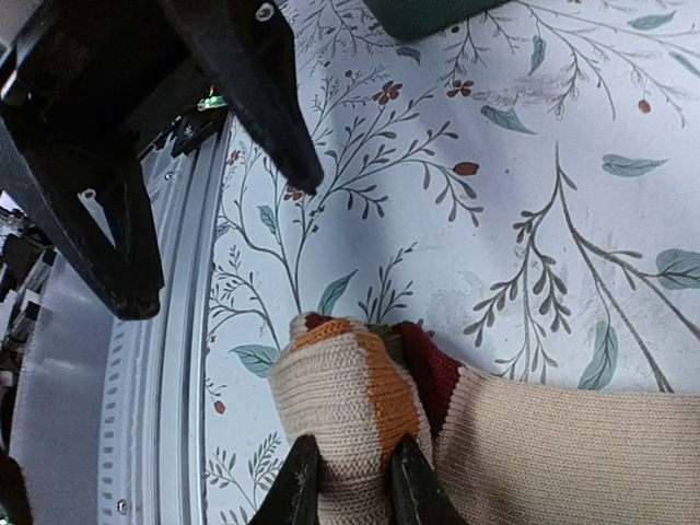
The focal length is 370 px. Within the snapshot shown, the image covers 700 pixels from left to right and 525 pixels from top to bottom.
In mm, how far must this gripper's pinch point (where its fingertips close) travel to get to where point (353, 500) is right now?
18

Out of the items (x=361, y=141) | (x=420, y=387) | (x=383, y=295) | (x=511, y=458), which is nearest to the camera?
(x=511, y=458)

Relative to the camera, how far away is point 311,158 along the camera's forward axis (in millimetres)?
79

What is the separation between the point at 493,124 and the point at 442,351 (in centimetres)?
10.1

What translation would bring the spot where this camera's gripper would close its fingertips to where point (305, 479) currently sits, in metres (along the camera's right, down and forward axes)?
(-0.011, -0.005, -0.023)

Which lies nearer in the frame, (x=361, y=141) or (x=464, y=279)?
(x=464, y=279)

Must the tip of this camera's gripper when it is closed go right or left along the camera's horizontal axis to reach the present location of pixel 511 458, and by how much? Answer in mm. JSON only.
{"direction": "right", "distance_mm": 43}

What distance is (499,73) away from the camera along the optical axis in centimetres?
16.1

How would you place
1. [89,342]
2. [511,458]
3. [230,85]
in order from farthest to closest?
[89,342]
[511,458]
[230,85]

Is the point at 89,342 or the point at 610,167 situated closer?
the point at 610,167

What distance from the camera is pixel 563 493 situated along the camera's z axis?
7.6cm

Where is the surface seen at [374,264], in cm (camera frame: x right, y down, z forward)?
(0.9, 0.2, 15.2)

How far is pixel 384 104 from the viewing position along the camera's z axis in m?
0.20

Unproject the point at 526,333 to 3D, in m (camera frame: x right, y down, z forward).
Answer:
(0.055, 0.023, 0.108)

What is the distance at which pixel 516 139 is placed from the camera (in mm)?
140

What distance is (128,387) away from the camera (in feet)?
0.70

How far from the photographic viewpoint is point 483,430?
96 millimetres

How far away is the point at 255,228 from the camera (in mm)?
208

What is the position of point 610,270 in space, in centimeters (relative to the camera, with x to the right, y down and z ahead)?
(8.3, 0.3, 10.0)

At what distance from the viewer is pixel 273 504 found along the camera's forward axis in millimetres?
61

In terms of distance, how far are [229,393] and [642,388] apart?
0.17 meters

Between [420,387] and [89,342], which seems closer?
[420,387]

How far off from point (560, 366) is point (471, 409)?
1.19 inches

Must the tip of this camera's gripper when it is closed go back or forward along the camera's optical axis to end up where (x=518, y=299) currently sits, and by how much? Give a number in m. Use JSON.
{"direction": "forward", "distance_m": 0.021}

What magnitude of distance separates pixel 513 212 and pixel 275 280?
0.370 ft

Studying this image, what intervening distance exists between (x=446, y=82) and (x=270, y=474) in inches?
8.03

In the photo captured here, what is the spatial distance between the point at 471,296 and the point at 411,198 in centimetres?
5.3
